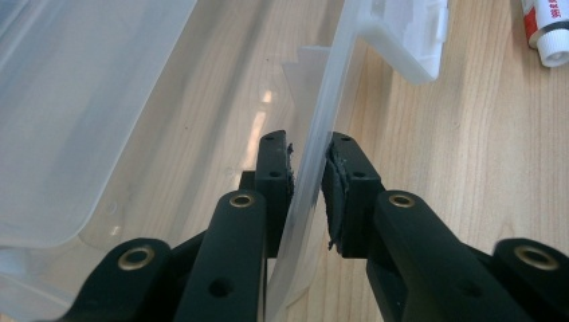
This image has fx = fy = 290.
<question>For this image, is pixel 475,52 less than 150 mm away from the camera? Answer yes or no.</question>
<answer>No</answer>
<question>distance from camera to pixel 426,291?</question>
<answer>Approximately 51 mm</answer>
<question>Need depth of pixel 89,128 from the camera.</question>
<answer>Approximately 233 mm</answer>
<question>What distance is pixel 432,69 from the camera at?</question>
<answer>Approximately 131 mm</answer>
